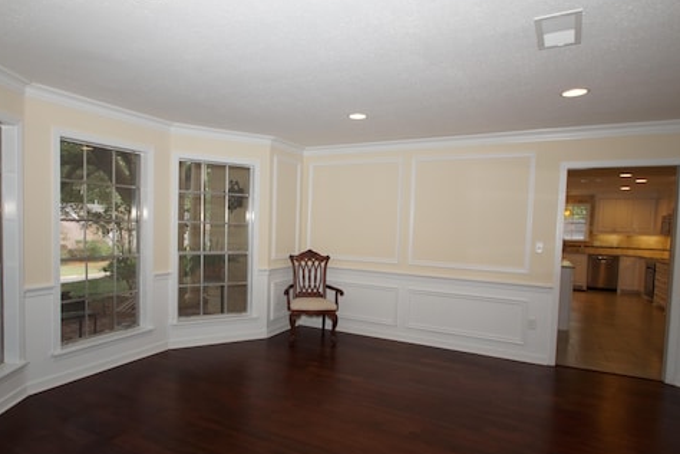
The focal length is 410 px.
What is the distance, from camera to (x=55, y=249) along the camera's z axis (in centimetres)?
323

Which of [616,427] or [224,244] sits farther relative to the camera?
[224,244]

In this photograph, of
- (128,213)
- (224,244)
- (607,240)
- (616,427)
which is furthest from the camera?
(607,240)

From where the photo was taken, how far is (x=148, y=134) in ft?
13.3

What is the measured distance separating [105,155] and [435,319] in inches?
155

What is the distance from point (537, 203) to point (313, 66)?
2999 mm

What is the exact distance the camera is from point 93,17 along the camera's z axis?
6.82 feet

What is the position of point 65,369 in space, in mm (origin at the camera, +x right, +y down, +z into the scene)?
(-2386, 1238, 3312)

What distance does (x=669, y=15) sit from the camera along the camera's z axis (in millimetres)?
2126

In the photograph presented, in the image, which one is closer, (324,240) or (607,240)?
(324,240)

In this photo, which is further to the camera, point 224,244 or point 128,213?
point 224,244

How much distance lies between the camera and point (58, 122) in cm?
327

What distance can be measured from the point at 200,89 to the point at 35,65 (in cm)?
109

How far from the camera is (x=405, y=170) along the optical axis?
203 inches

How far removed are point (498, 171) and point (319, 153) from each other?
2208mm

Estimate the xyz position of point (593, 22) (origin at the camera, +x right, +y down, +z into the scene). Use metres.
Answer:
(1.23, -0.99, 2.21)

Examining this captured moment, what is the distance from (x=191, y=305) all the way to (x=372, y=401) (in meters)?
2.39

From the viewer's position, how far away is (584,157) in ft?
14.4

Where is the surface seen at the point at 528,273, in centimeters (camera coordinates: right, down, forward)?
(200, 51, 459)

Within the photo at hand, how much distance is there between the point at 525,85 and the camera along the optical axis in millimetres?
3113

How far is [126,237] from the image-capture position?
12.9ft

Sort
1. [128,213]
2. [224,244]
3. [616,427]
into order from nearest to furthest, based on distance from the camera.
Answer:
1. [616,427]
2. [128,213]
3. [224,244]

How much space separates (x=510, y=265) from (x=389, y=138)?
6.42 ft
